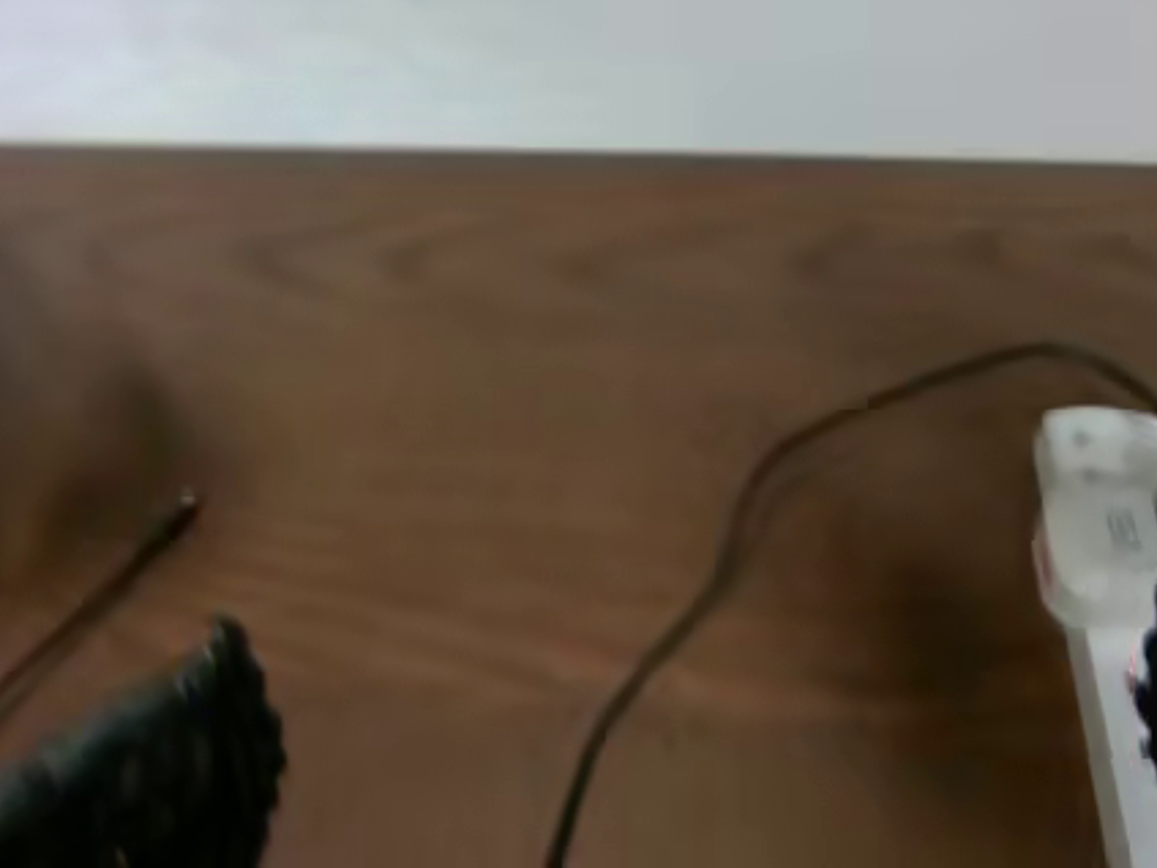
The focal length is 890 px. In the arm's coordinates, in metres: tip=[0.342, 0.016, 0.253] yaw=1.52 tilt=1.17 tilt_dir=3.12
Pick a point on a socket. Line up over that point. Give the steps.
Socket: at (1103, 544)
Spot straight below the gripper: below the image
Gap right in the image ≈ 0.139 m
Gap up in the image ≈ 0.131 m
Image right, in the arm's axes = (cos(yaw), sin(yaw)) = (cos(1.52), sin(1.52)) = (0.051, 0.999)
Image up, in the arm's axes = (-sin(yaw), cos(yaw)) = (-0.999, 0.051)
Move = gap right × image right + gap up × image up = 0.139 × (0.051, 0.999) + 0.131 × (-0.999, 0.051) = (-0.124, 0.146) m
Target = tip + move = (0.342, 0.016) + (-0.124, 0.146) = (0.218, 0.162) m
Distance to move = √((-0.124)² + 0.146²) = 0.192 m
Lined up to begin with (within 0.02 m)? 0.192 ≥ 0.02, so no
